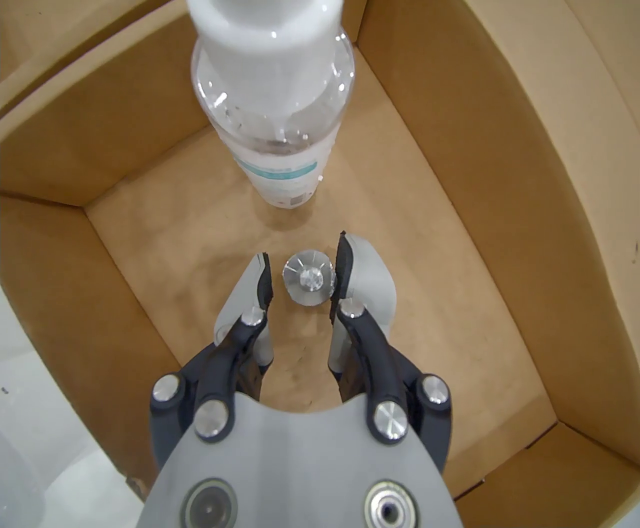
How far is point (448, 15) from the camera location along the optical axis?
0.092 m

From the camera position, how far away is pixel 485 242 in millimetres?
146

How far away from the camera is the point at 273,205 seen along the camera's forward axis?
5.76 inches

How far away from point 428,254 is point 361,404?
12.1 cm

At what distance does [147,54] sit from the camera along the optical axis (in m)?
0.089

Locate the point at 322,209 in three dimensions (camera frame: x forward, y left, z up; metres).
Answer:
(0.152, -0.008, 0.029)

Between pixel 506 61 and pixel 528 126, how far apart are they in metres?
0.028

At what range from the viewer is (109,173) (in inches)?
5.27

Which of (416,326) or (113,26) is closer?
(113,26)

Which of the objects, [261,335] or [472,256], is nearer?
[261,335]

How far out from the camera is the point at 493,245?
0.142 m

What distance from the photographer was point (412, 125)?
0.146 meters

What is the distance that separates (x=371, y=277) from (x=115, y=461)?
0.412 ft

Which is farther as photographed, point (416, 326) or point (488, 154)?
point (416, 326)

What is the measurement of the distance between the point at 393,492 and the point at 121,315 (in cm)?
14.8

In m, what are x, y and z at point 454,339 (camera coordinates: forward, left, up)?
(0.158, -0.099, -0.057)

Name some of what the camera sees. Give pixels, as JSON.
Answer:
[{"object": "upright clear plastic bottle", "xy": [275, 100]}]

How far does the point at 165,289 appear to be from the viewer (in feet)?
0.487
